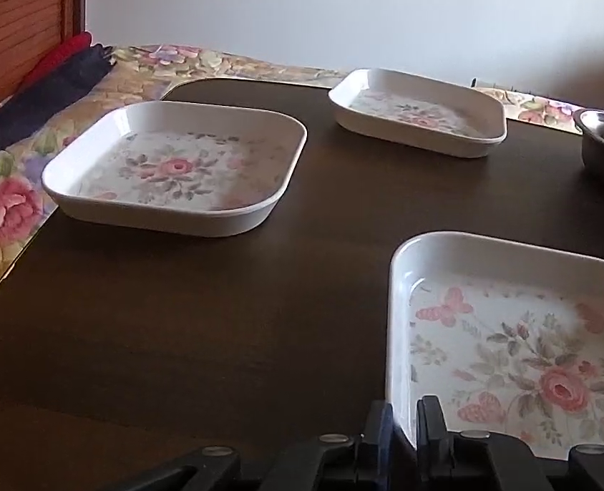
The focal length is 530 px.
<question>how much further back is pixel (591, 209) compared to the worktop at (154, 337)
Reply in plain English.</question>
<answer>13.5 centimeters.</answer>
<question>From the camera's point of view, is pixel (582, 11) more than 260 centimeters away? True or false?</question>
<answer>False.</answer>
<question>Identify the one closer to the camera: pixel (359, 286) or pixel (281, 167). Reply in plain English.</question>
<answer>That's pixel (359, 286).</answer>
